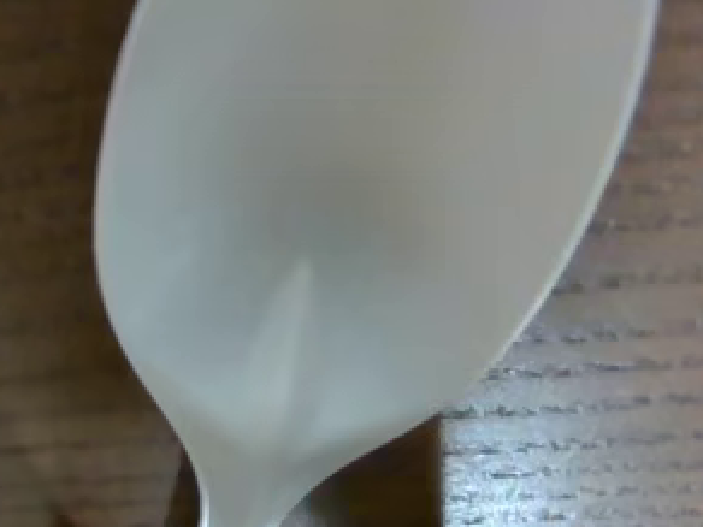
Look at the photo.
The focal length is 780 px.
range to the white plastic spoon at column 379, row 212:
2.6 in
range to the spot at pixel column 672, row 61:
2.9 in
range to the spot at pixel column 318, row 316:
2.7 in
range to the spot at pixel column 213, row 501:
3.1 in
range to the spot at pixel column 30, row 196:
2.7 in
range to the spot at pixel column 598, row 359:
3.3 in
